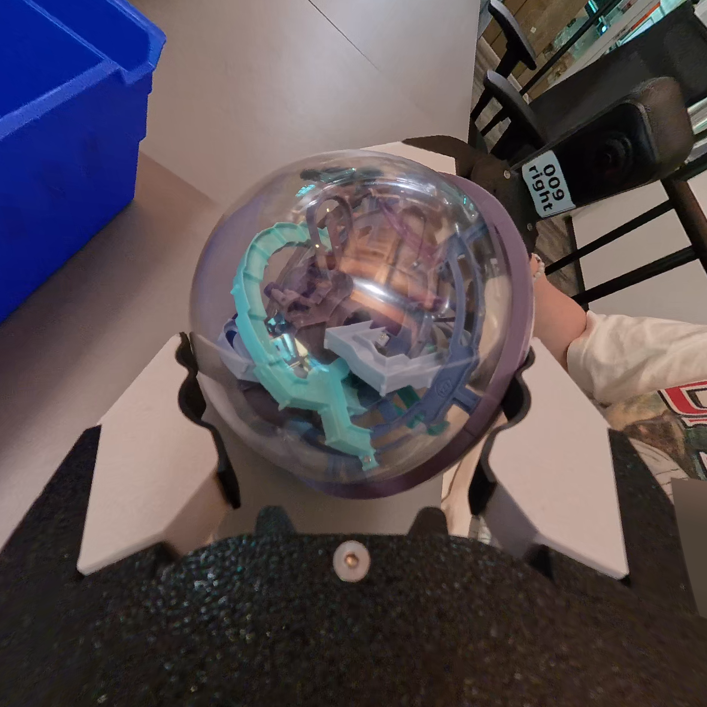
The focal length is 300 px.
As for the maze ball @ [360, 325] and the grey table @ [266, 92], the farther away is the grey table.
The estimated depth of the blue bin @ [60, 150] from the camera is 11.8 cm.
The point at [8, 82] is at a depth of 16.2 cm.
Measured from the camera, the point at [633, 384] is 35.4 cm away.
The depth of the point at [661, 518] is 6.0 cm.
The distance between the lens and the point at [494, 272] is 11.1 cm.
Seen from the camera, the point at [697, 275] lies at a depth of 206.7 cm.
